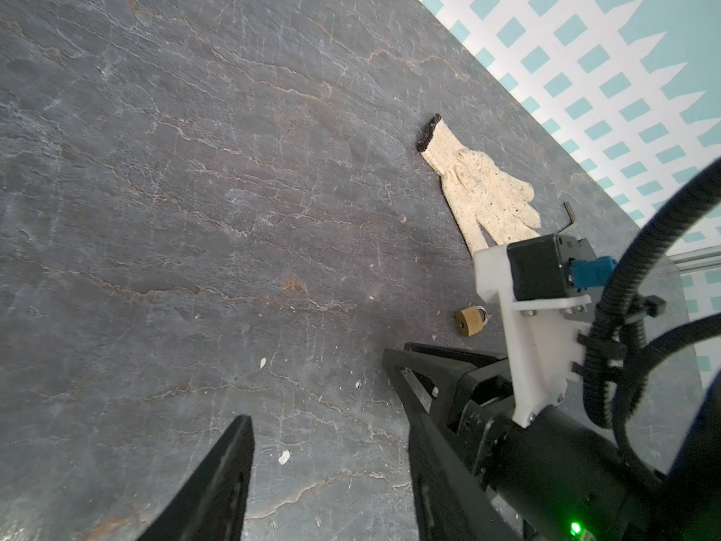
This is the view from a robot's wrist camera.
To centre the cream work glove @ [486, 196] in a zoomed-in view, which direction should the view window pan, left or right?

right

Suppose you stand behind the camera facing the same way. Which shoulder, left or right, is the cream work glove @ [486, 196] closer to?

right

